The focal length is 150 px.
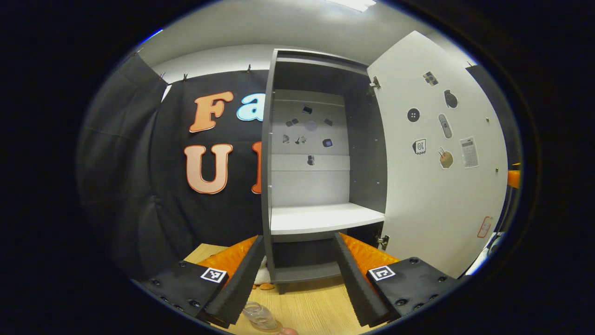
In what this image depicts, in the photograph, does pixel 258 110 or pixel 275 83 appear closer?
pixel 275 83

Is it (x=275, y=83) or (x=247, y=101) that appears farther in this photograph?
(x=247, y=101)

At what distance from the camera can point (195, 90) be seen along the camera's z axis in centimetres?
71.7

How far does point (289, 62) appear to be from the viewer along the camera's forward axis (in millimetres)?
367

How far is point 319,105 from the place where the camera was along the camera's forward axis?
0.652 m

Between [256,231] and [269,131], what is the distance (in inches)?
25.39

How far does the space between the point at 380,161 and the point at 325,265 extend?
0.427m

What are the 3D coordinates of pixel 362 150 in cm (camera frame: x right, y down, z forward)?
(25.8, -8.7, 53.7)

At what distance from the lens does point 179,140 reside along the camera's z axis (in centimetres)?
68.4

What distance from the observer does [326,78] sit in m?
0.485

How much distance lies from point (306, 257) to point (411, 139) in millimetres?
538

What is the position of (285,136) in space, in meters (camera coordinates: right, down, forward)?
(-0.048, -0.162, 0.617)

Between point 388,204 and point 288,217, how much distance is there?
0.987 ft

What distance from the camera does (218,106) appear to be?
2.446ft

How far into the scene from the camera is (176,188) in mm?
670

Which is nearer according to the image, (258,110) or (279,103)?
(279,103)

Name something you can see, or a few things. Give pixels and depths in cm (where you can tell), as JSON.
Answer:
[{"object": "cabinet", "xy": [309, 186], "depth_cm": 61.4}, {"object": "bottle", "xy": [260, 317]}, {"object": "desk", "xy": [316, 302]}]

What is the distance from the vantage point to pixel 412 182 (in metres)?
0.281
